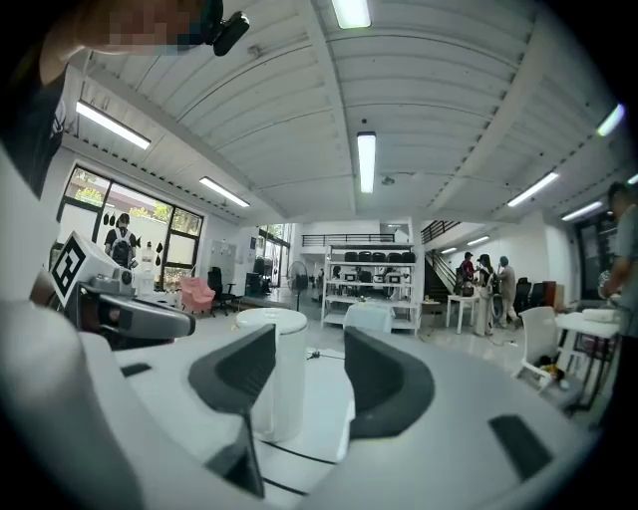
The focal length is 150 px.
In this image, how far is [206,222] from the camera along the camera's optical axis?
3661 mm

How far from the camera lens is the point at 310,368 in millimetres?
1469

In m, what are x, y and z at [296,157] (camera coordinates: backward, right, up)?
(-2.046, -0.243, 1.473)

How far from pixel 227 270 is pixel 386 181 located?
14.701ft

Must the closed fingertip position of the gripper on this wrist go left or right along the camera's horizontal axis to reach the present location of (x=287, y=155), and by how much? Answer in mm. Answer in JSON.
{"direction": "left", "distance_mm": 368}

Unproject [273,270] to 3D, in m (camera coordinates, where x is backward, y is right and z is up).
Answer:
(-5.355, -1.417, -0.570)

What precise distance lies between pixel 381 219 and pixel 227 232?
4.434 m

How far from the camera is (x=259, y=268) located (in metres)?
5.131

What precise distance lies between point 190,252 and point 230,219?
5.095ft

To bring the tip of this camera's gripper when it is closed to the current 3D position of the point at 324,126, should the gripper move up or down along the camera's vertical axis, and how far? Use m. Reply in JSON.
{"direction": "up", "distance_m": 1.582}

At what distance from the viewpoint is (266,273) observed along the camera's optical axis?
17.200ft

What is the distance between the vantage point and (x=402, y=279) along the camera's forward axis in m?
2.843

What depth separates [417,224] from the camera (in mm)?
3052

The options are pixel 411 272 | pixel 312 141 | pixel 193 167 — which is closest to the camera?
pixel 312 141

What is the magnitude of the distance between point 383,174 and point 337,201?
50.54 inches

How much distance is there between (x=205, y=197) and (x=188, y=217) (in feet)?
2.534

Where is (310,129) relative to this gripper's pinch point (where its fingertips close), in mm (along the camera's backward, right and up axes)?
(-1429, -18, 1587)

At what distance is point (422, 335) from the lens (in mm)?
2273

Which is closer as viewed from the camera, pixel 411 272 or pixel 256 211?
pixel 411 272

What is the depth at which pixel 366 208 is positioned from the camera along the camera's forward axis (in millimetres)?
3525

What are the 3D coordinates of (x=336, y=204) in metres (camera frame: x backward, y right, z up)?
(-3.500, 0.573, 1.211)

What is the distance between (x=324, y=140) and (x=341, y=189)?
124.7 cm

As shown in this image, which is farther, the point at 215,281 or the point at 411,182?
the point at 215,281

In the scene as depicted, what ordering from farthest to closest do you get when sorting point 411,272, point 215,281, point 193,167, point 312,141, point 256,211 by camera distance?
point 256,211 → point 215,281 → point 411,272 → point 193,167 → point 312,141

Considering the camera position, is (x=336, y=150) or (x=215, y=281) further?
(x=215, y=281)

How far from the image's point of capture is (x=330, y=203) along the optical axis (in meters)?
3.490

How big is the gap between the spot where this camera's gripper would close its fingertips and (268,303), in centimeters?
416.4
